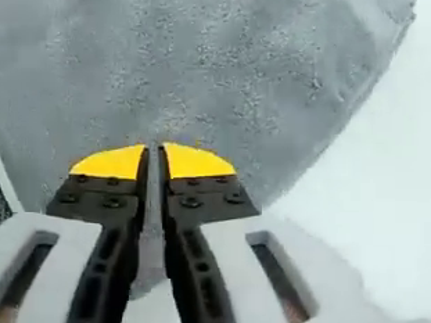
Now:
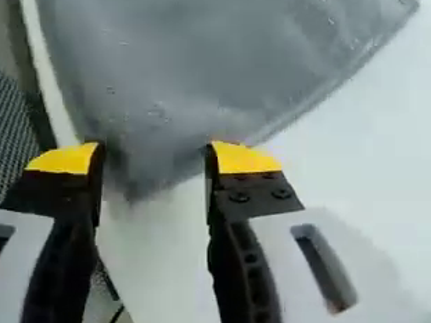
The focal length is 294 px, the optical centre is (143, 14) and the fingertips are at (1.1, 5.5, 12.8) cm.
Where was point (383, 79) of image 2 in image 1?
[385, 109]
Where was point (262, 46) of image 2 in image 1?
[245, 117]
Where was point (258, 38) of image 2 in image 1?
[239, 109]
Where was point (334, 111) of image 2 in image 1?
[340, 155]
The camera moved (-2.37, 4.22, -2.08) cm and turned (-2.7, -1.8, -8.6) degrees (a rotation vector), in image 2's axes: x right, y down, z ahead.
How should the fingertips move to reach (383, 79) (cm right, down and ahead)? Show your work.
Match in image 1: (385, 109)
Lens distortion: too large to triangulate
Estimated depth ≈ 17.4 cm
Right of the camera ≈ 19.3 cm
Down from the camera ≈ 5.3 cm
Offset = (right, down, depth) − fingertips = (19.3, 5.3, 17.4) − (1.1, 5.5, 12.8) = (18.2, -0.2, 4.6) cm
Between the fingers? no
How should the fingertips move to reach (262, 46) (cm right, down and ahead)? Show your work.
Match in image 1: (245, 117)
Lens distortion: too large to triangulate
Estimated depth ≈ 17.4 cm
Right of the camera ≈ 7.5 cm
Down from the camera ≈ 2.0 cm
Offset = (right, down, depth) − fingertips = (7.5, 2.0, 17.4) − (1.1, 5.5, 12.8) = (6.4, -3.5, 4.6) cm
Between the fingers? no
